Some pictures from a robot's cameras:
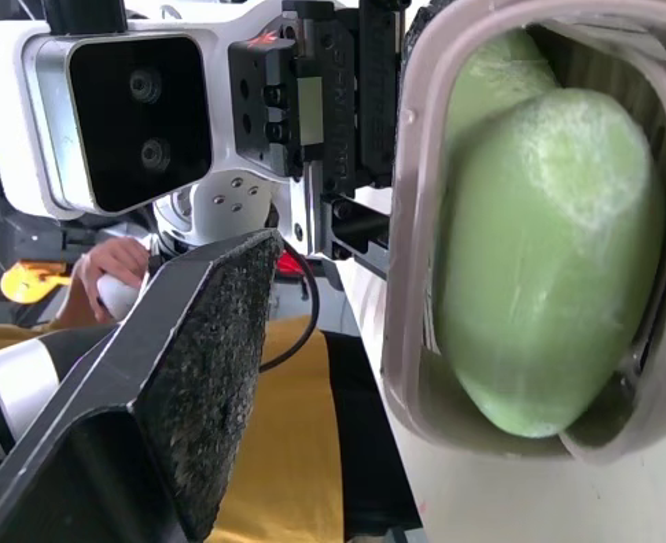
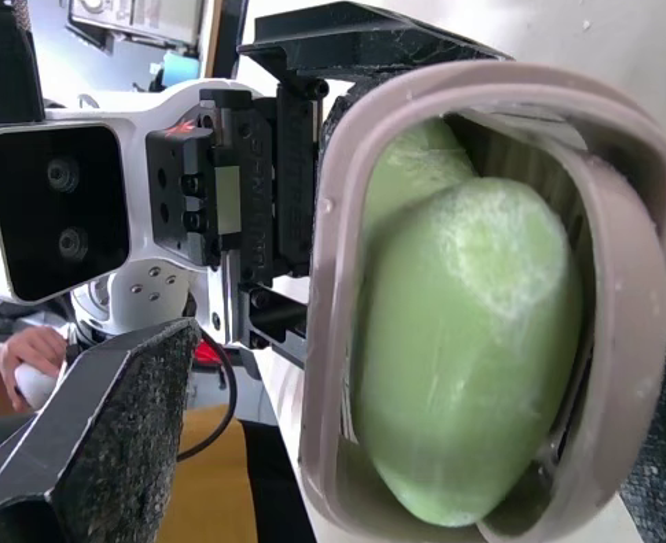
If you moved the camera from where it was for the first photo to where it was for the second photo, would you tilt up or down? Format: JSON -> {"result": "up"}
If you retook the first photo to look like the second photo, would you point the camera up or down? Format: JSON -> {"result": "up"}
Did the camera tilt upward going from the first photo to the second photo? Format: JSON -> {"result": "yes"}
